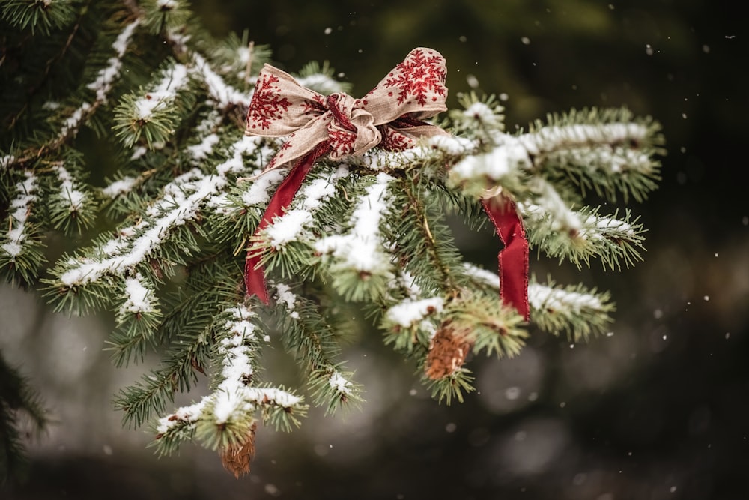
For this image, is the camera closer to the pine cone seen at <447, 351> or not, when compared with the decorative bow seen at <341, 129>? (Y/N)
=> Y
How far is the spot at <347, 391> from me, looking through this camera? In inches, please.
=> 26.0 inches
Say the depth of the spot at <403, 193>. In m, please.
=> 0.639 metres
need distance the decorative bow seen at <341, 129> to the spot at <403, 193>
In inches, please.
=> 3.3 inches
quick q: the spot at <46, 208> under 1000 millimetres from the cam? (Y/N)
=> Y
